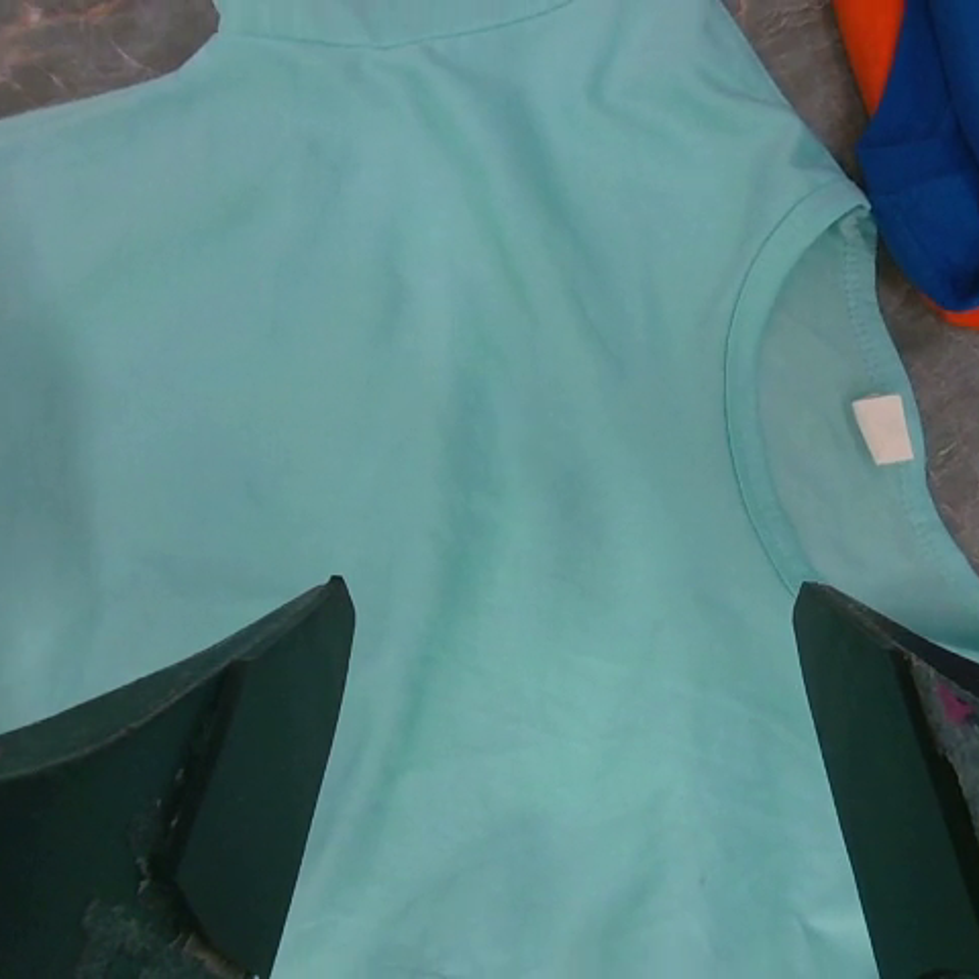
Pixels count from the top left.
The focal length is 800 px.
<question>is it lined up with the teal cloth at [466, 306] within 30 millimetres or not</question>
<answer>No.</answer>
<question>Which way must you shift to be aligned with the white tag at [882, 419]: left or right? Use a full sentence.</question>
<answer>From the hand's current position, the white tag at [882, 419] is to the right.</answer>
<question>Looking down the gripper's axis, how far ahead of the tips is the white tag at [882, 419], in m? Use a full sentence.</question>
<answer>Along the tool axis, the white tag at [882, 419] sits beyond the tool tip by 0.134 metres.</answer>
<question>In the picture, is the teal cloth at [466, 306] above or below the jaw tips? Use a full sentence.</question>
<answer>In the picture, the teal cloth at [466, 306] is above the jaw tips.</answer>
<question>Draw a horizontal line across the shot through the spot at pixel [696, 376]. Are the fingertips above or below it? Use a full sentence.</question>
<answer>In the shot, the fingertips are below the spot at pixel [696, 376].</answer>
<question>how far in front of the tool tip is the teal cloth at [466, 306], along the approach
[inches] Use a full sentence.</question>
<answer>Projected onto the approach axis, the distance from the fingertips to the teal cloth at [466, 306] comes to 6.9 inches.</answer>
